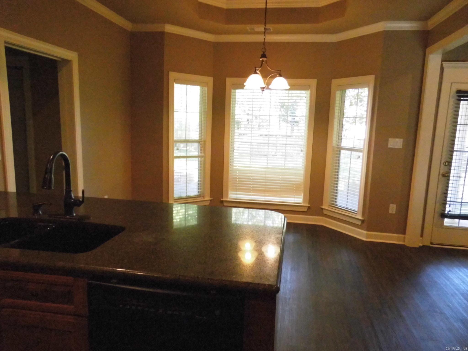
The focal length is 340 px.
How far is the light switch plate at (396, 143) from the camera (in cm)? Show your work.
Edges: (387, 143), (402, 143)
Real span ≈ 18.4 cm
Apparent span = 402 - 387 = 15 px
Distance from the camera = focal length * real span / apparent span = 340 * 18.4 / 15 = 417.1 cm
